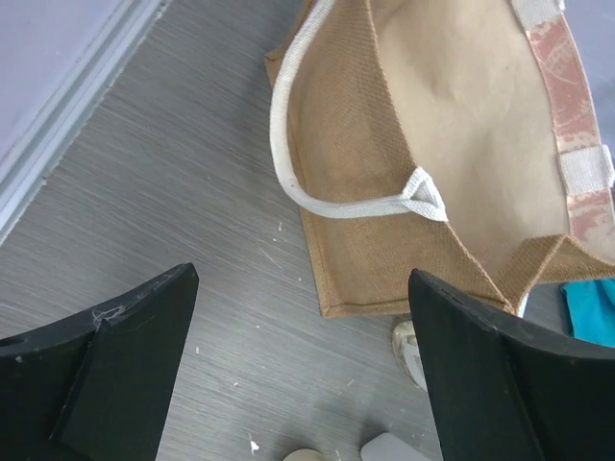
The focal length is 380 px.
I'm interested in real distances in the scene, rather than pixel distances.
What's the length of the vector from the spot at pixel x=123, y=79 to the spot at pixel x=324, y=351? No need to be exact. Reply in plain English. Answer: I get 0.39 meters.
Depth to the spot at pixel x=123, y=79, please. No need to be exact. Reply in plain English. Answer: Its depth is about 0.43 meters.
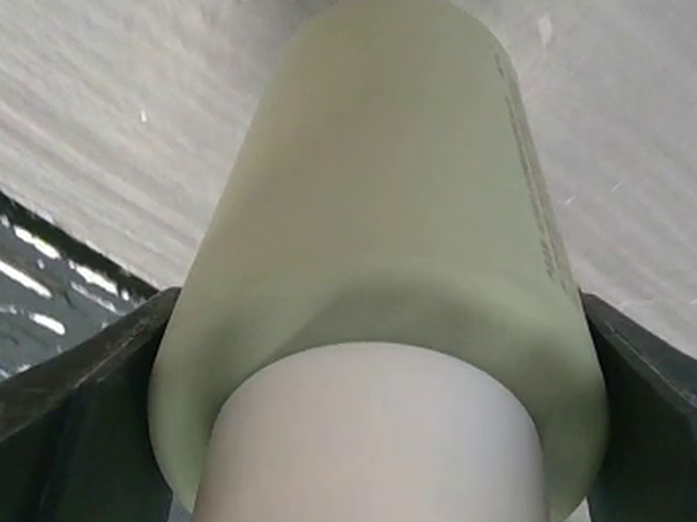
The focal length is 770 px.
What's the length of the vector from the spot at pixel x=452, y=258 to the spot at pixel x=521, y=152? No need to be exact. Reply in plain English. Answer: I get 0.05 meters.
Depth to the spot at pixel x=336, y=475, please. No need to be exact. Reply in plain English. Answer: Its depth is about 0.08 meters.
